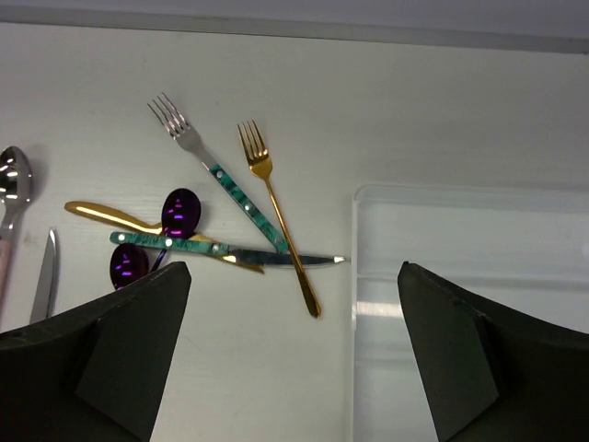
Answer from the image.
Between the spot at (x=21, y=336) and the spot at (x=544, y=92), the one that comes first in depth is the spot at (x=21, y=336).
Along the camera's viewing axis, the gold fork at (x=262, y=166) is 38.3 cm out.
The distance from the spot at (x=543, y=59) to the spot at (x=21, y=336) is 52.8 cm.
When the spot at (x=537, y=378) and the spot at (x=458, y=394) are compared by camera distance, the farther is the spot at (x=458, y=394).
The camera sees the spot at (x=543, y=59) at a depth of 41.4 cm.
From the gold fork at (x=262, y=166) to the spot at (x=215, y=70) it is 12.8 cm.
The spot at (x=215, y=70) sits 40.8 cm from the camera.
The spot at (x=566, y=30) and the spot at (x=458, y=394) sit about 50.6 cm from each other.
